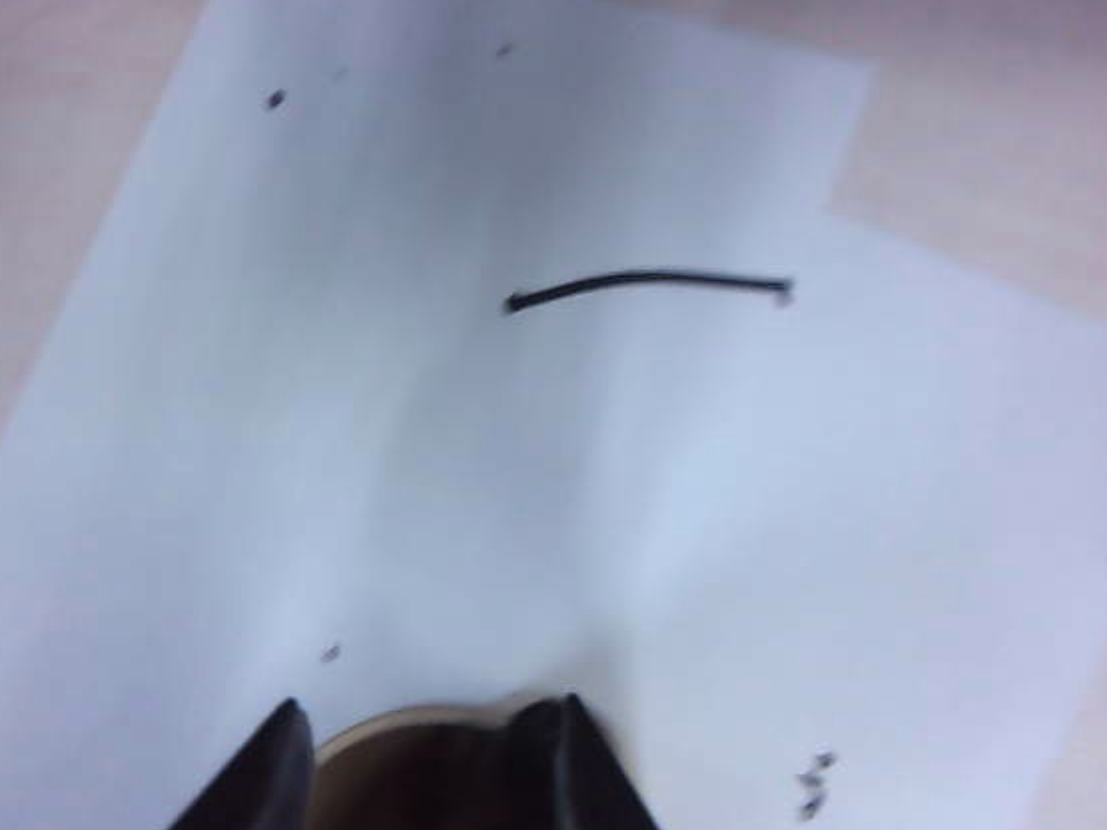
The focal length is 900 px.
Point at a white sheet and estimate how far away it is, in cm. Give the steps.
Location: (473, 439)
Opposite edges: (41, 358), (1102, 638)
Span in the image = sqrt((1102 - 41)^2 + (638 - 358)^2) = 1097 px
Physical span ≈ 30.7 cm
Distance = focal length * physical span / span in the image = 900 * 30.7 / 1097 = 25.2 cm
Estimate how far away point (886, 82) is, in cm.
25.5
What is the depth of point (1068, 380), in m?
0.231
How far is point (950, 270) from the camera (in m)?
0.242
